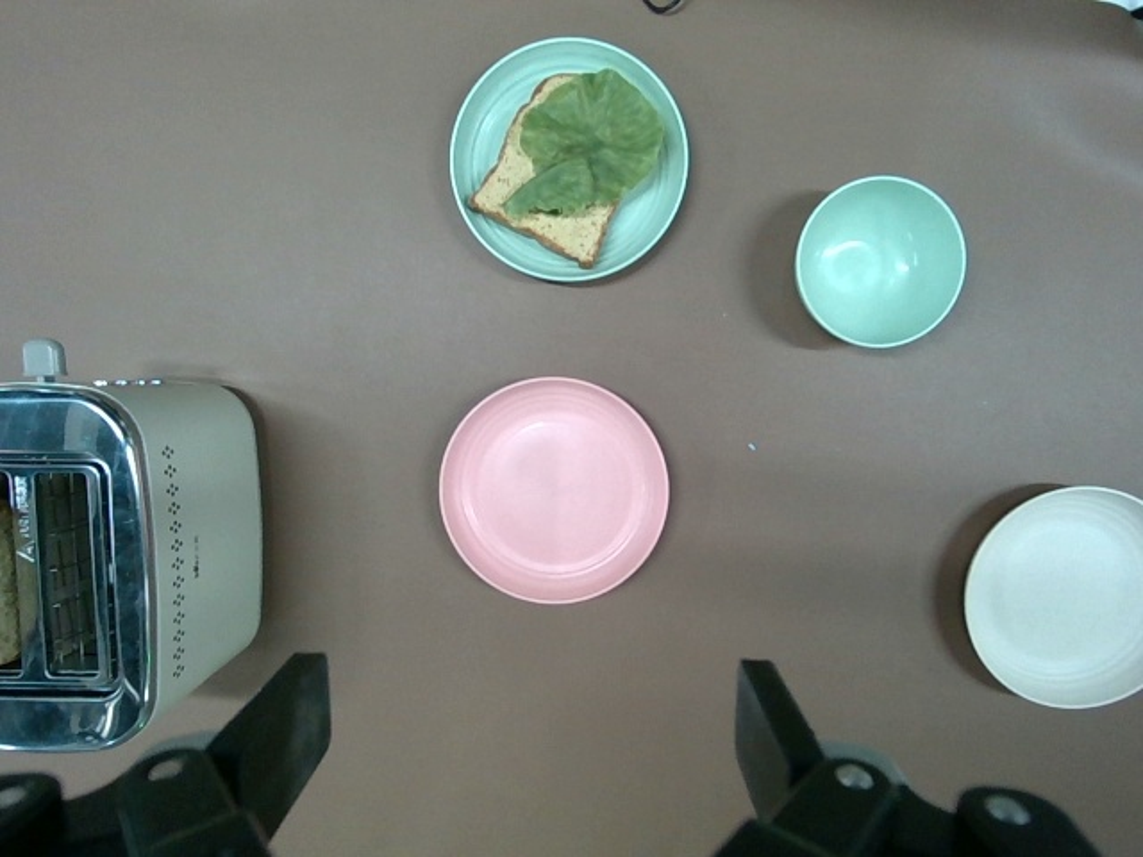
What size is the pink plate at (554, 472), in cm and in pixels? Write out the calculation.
Actual span: about 20.0 cm
Edges: (440, 490), (667, 490)
Span in pixels = 667 - 440 = 227 px
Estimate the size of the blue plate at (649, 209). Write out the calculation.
Actual span: about 20.1 cm
Edges: (569, 38), (569, 281)
Span in pixels = 281 - 38 = 243 px
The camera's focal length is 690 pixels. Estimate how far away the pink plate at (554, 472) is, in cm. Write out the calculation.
Distance = focal length * actual span / span in pixels = 690 * 20.0 / 227 = 60.8 cm
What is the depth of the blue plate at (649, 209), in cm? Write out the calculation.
Distance = focal length * actual span / span in pixels = 690 * 20.1 / 243 = 57.1 cm
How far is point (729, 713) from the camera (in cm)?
63.5
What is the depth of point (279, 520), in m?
0.630
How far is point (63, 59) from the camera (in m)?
0.600
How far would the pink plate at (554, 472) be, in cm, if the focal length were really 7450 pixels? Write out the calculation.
Distance = focal length * actual span / span in pixels = 7450 * 20.0 / 227 = 656.4 cm
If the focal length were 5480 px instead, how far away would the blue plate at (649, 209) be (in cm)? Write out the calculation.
Distance = focal length * actual span / span in pixels = 5480 * 20.1 / 243 = 453.3 cm
